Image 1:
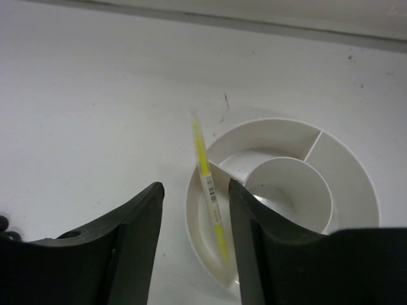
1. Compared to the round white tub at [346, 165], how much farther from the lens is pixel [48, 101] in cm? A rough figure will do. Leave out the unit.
14
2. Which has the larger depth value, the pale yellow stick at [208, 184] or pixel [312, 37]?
pixel [312, 37]
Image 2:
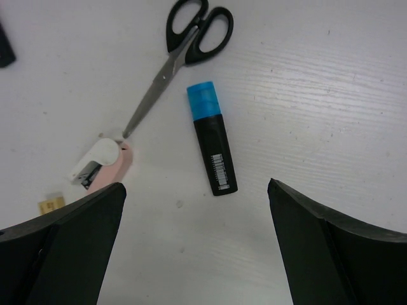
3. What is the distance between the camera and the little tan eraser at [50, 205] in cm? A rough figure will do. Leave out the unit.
26
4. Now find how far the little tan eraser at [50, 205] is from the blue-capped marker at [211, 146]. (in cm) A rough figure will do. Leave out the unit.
18
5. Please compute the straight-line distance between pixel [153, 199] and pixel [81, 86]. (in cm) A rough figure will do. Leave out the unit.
14
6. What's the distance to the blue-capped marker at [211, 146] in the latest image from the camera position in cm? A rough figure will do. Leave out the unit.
23
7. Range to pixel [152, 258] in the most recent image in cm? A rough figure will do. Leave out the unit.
25
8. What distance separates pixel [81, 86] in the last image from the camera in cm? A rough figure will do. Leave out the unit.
26
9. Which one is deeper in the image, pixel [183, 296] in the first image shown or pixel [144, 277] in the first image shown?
pixel [183, 296] in the first image shown
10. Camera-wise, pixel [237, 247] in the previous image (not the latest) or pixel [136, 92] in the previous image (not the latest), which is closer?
pixel [237, 247] in the previous image (not the latest)
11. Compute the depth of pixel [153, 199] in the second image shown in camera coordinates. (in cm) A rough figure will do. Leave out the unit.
25
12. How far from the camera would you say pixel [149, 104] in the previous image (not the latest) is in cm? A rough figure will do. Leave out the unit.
34
